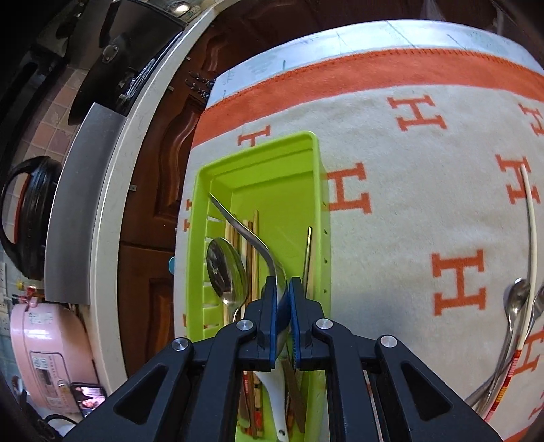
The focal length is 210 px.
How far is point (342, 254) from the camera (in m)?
0.151
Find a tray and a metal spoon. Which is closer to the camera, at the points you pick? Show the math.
Tray: pixel (278, 177), depth: about 18.5 cm
Metal spoon: pixel (227, 273), depth: about 16.2 cm
Comparison: 16.2 < 18.5
Closer to the camera: metal spoon
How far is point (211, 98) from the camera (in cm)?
29.8
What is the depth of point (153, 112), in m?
0.280
